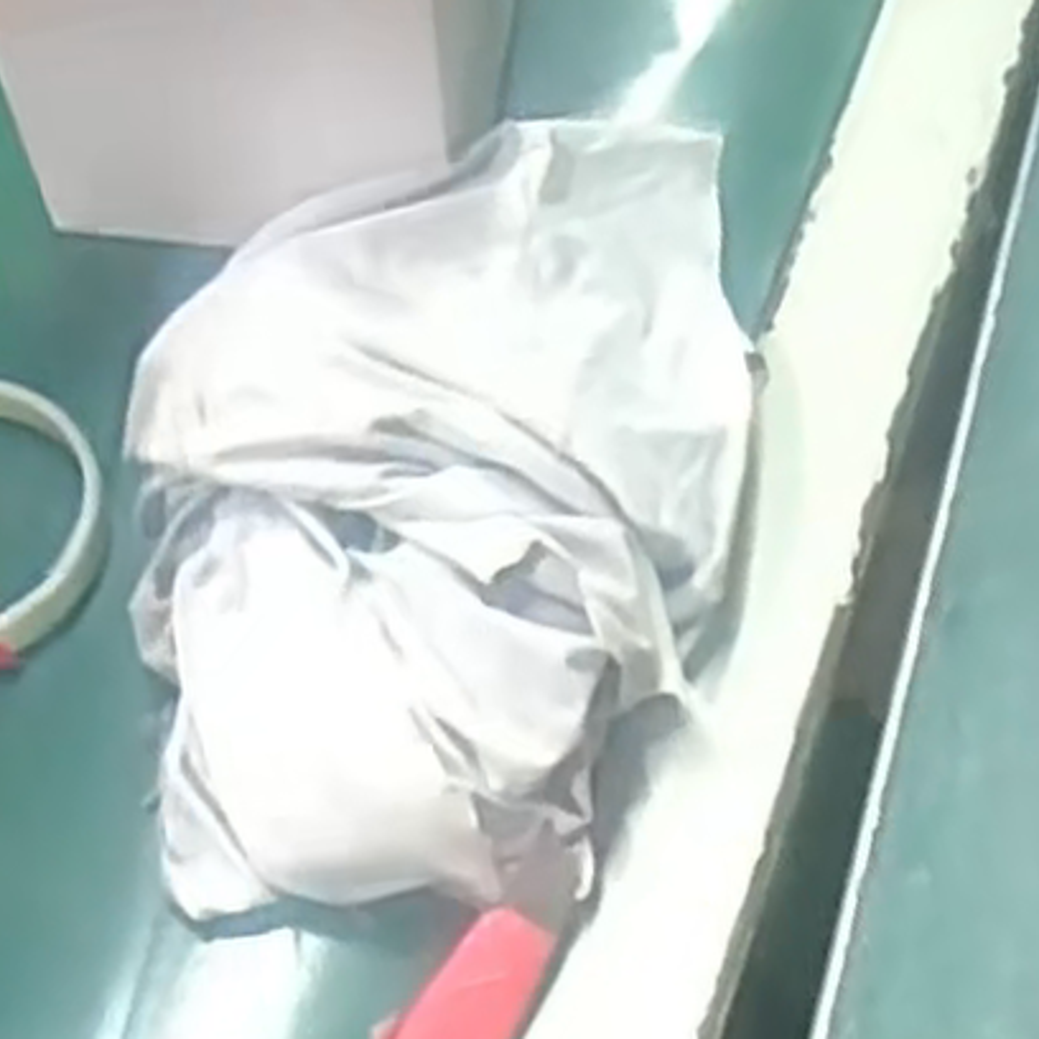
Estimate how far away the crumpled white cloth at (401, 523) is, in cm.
50.1
